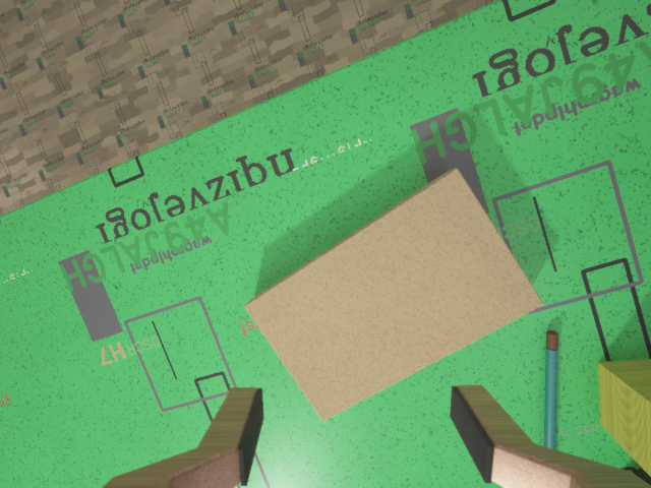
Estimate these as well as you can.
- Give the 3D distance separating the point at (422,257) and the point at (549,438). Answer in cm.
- 16.6 centimeters
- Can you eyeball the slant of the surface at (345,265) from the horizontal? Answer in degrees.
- 0 degrees
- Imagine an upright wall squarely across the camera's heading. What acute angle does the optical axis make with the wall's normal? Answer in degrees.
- 78 degrees
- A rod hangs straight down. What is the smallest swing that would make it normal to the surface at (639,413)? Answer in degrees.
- 90 degrees
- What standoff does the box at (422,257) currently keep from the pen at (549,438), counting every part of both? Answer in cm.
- 2.9 centimeters
